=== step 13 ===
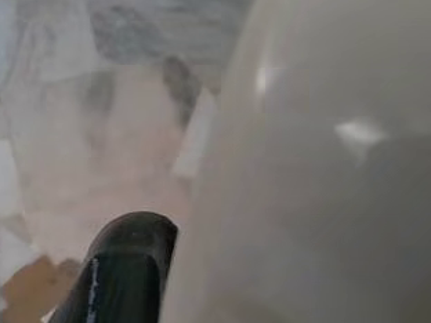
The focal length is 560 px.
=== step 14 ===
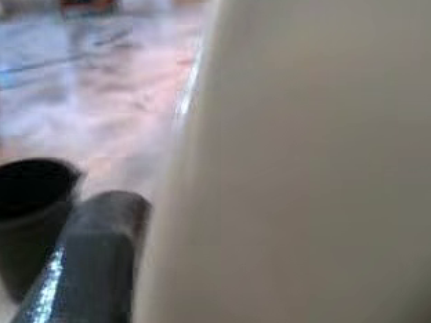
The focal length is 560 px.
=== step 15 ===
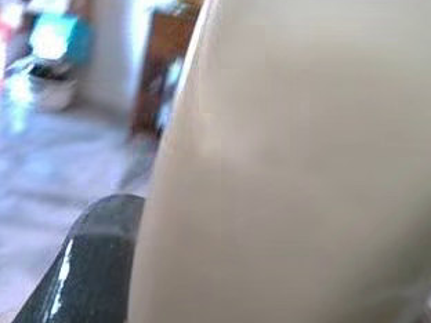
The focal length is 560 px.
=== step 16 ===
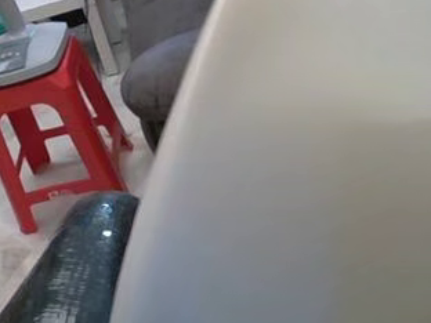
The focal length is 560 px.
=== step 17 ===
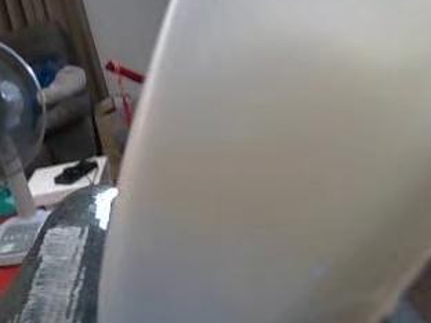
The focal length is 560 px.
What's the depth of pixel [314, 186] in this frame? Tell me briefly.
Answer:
That's 6.3 centimeters.
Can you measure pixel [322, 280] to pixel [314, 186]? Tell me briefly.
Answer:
Roughly 1.1 centimeters.
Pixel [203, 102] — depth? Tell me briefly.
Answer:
Close to 6.6 centimeters.
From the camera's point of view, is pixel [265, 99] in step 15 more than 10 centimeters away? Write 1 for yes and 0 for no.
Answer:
0
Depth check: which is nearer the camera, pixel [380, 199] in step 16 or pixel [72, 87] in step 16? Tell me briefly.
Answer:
Looks like pixel [380, 199] in step 16.
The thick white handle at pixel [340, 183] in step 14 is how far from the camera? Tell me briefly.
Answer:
Roughly 6.4 centimeters from the viewpoint.
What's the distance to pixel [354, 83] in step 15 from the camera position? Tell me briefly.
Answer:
Roughly 5.5 centimeters.
